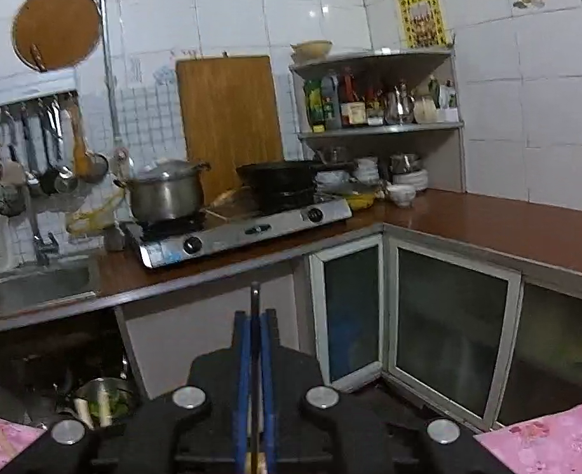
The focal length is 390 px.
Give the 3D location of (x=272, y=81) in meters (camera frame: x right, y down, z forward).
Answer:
(-0.074, -0.681, 1.629)

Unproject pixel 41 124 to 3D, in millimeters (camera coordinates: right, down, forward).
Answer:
(-896, -404, 1165)

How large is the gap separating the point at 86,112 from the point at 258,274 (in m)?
0.885

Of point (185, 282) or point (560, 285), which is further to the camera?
point (185, 282)

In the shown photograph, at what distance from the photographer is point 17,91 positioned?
1.076 meters

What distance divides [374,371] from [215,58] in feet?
4.699

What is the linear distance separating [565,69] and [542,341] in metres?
0.942

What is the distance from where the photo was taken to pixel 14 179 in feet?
3.389

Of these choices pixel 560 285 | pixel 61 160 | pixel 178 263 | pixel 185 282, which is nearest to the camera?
pixel 560 285

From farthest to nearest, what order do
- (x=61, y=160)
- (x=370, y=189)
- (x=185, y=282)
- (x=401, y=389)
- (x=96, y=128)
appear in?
(x=370, y=189) > (x=401, y=389) > (x=96, y=128) > (x=61, y=160) > (x=185, y=282)

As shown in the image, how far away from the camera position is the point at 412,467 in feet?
0.221

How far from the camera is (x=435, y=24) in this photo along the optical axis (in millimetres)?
1502

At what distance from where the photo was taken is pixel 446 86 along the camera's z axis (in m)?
1.506

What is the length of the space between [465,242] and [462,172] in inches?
27.82

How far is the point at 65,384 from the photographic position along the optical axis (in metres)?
1.130

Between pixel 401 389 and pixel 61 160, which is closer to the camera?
pixel 61 160

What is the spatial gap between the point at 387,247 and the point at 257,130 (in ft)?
2.462

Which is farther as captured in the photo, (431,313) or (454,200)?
(454,200)

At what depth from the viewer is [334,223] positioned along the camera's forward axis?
135.9 cm

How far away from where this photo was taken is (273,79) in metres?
1.651

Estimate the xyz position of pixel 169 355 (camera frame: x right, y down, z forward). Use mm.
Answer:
(-354, 356, 1091)

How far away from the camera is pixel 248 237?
3.820 feet

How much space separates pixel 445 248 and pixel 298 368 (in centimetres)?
111.3
